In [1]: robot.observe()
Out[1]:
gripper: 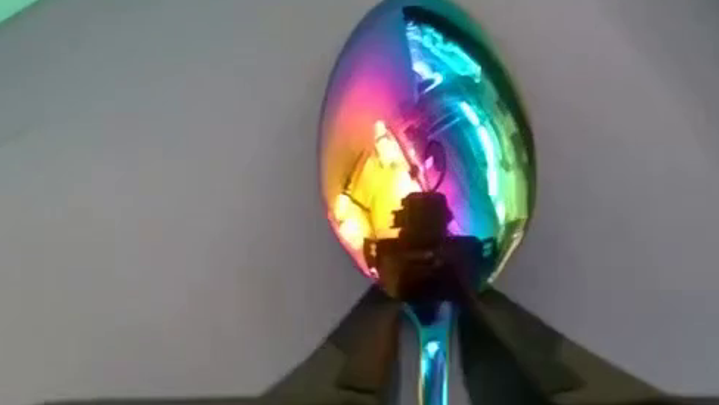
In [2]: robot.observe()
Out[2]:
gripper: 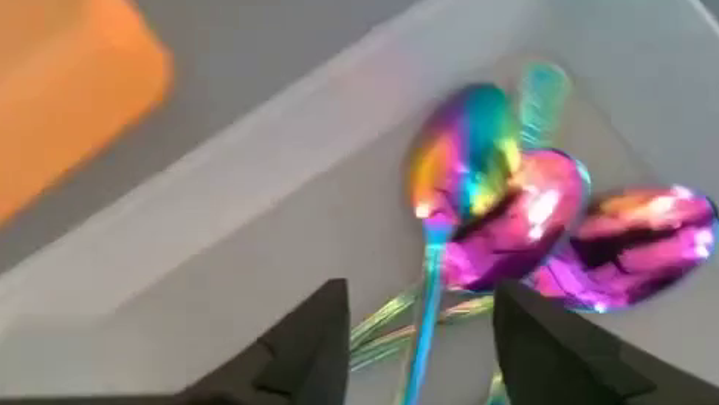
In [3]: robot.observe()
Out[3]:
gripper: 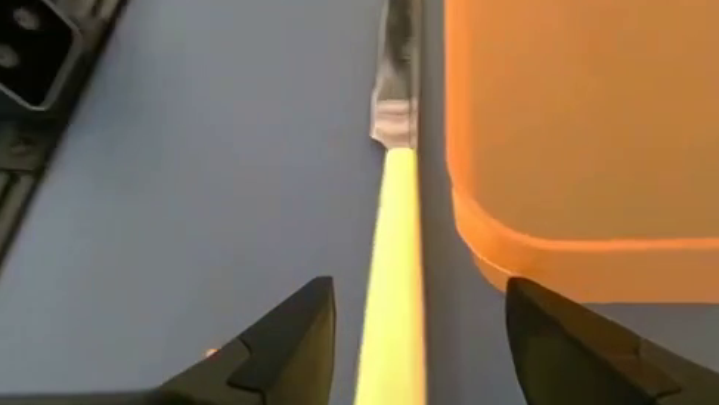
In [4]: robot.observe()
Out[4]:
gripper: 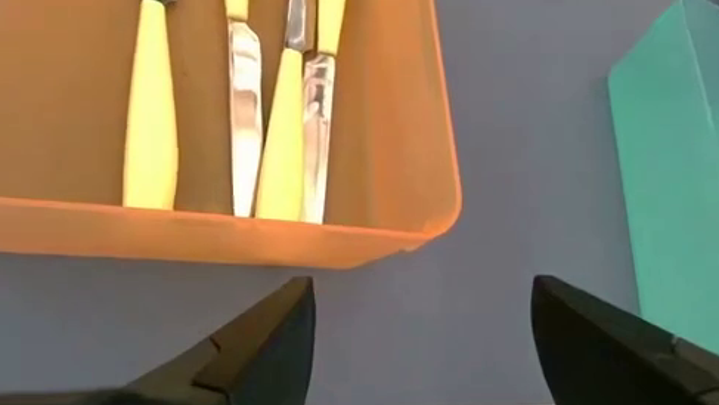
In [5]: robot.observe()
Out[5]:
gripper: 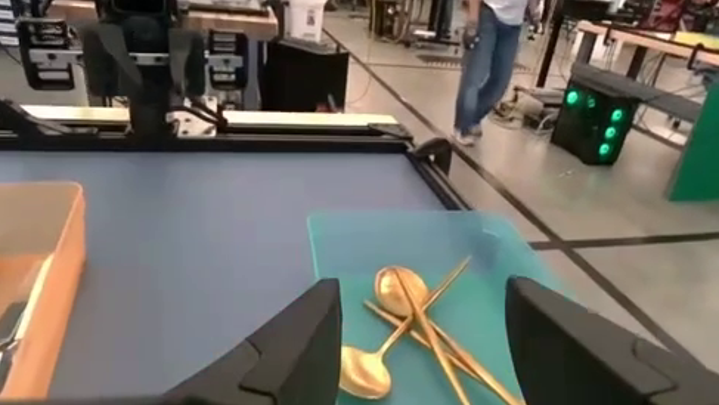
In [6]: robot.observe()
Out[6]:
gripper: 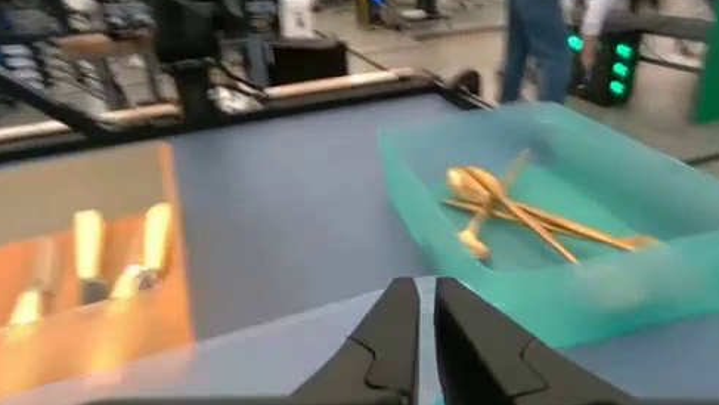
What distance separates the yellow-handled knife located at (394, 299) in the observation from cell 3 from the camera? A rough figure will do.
5 in.
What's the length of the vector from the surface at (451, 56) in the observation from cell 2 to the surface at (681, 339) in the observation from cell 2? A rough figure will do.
6 in.
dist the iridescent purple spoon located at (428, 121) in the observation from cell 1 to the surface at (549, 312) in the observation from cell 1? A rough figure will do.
2 in.
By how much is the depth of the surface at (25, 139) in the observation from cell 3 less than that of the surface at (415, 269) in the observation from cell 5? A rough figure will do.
11 in.
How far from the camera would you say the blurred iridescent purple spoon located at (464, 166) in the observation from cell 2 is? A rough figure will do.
7 in.
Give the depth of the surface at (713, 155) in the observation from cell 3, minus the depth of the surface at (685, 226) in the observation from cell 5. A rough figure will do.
-93 in.
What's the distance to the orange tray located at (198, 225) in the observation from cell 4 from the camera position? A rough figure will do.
6 in.
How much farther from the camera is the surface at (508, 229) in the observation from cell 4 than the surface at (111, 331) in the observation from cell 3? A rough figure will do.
4 in.
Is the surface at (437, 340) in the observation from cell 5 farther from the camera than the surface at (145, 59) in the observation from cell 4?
Yes.
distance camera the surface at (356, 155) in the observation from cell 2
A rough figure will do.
8 in.
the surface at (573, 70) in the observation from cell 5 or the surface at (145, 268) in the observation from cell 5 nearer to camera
The surface at (145, 268) in the observation from cell 5.
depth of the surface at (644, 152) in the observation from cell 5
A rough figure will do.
136 in.
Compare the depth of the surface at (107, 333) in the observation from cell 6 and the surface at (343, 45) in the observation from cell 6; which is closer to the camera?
The surface at (107, 333) in the observation from cell 6.
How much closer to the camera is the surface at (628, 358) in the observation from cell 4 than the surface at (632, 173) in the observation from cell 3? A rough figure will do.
3 in.
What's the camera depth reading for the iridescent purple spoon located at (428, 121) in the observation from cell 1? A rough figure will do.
3 in.
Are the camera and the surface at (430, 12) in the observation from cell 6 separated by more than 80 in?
Yes.
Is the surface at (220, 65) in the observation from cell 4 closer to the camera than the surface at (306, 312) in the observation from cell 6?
Yes.
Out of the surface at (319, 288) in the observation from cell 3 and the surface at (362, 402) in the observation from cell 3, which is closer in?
The surface at (319, 288) in the observation from cell 3.
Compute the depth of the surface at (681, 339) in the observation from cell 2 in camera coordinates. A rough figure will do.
7 in.
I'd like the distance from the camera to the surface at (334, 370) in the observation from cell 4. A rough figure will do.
8 in.
